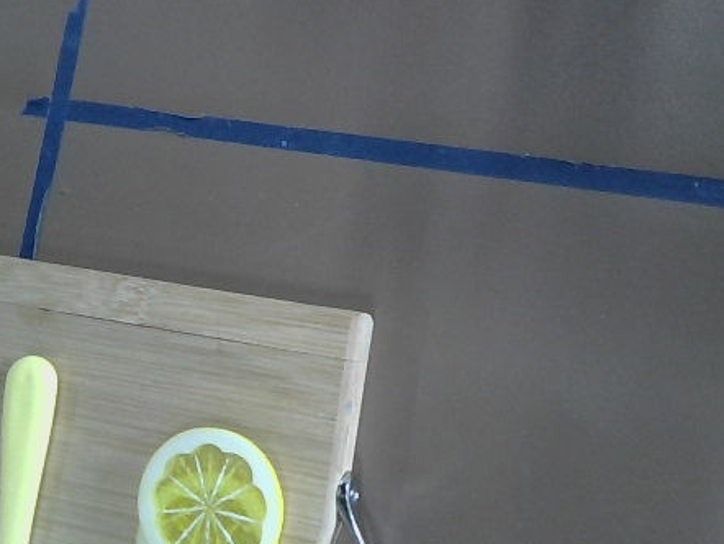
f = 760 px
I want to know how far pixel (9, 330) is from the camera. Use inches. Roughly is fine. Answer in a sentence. Pixel (9, 330) sits about 13 in away.
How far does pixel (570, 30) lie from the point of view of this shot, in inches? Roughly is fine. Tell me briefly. Roughly 11 in from the viewpoint.
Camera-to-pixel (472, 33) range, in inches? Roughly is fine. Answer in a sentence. It's about 12 in away.
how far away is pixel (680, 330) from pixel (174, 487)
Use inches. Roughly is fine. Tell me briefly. About 8 in apart.
